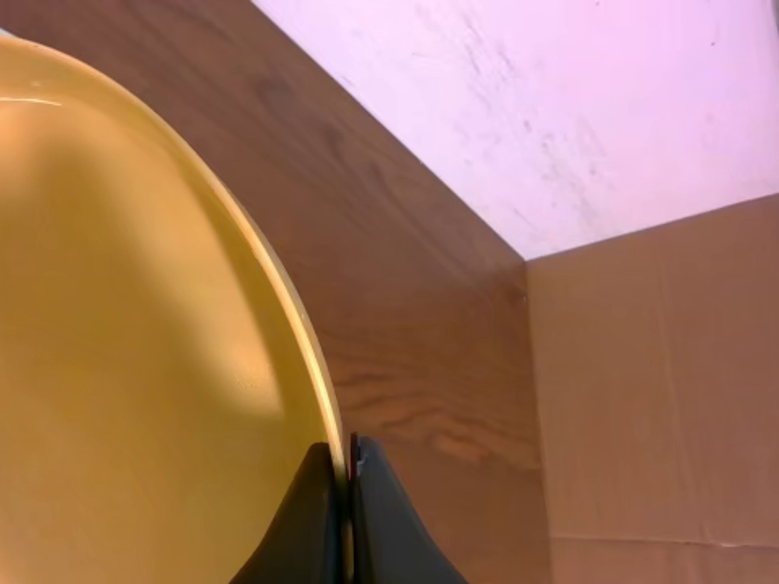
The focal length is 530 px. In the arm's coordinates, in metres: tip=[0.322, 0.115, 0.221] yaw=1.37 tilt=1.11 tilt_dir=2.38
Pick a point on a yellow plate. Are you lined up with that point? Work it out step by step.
Yellow plate: pixel (77, 399)
Spot straight below the gripper: (205, 491)
Error right in the picture ≈ -0.020 m
Error up in the picture ≈ 0.022 m
Picture right, in the arm's axes = (cos(yaw), sin(yaw)) = (cos(1.37), sin(1.37)) = (0.199, 0.980)
Picture up, in the arm's axes = (-sin(yaw), cos(yaw)) = (-0.980, 0.199)
Move = error right × picture right + error up × picture up = -0.020 × (0.199, 0.980) + 0.022 × (-0.980, 0.199) = (-0.026, -0.015) m
New position = tip + move = (0.322, 0.115) + (-0.026, -0.015) = (0.296, 0.100) m
Distance to move = √((-0.026)² + (-0.015)²) = 0.030 m
Lined up (within 0.02 m)? 0.030 ≥ 0.02, so no
